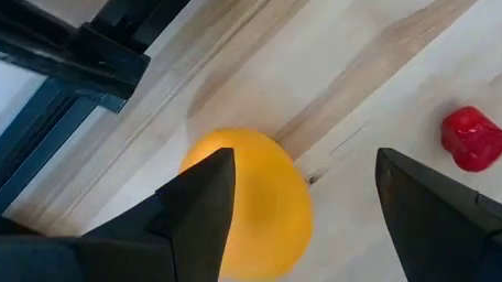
Is the gripper's horizontal pixel coordinate smaller or larger than the small red berry at pixel 473,137's, when x is measured from the right edge of the camera image?
Answer: larger
Reading across the image the way English is read, which one comes later, the small red berry at pixel 473,137 or the fruit at pixel 252,201?
Answer: the small red berry
In a NumPy image array indexed as img[row, col] with row 0 at the top, is the row index of the small red berry at pixel 473,137 smaller than that of the fruit at pixel 252,201?
Answer: yes
Were the photo printed and hung upside down on a wall, which of the fruit at pixel 252,201 or the small red berry at pixel 473,137 would be seen nearer the ceiling?
Answer: the fruit
